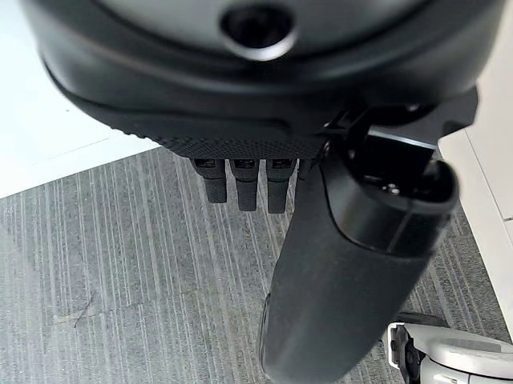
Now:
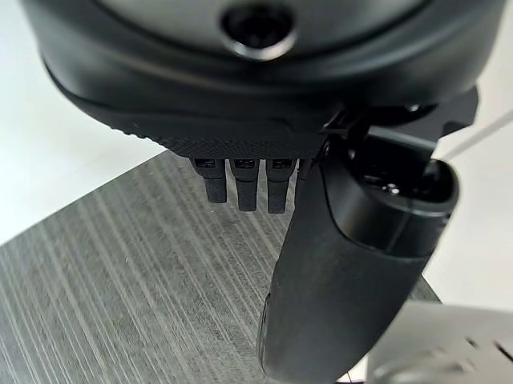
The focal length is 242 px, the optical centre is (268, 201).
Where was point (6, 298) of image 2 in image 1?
[96, 210]
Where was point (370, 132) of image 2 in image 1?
on the gripper
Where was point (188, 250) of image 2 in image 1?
[256, 218]
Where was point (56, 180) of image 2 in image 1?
hidden
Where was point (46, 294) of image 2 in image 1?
[128, 217]
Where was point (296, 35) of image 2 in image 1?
on the gripper
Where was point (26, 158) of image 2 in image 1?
hidden
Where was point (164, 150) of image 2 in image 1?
hidden
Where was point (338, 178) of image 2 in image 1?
on the gripper
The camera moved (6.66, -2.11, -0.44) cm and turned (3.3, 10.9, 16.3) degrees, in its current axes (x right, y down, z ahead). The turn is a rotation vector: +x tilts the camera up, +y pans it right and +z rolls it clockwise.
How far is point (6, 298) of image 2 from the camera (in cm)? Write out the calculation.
Match in image 1: (96, 210)
Lens distortion: too large to triangulate
Estimated depth ≈ 54.2 cm
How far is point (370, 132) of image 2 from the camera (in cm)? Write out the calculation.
Match in image 1: it moves with the camera, so can't triangulate
Estimated depth ≈ 5.2 cm
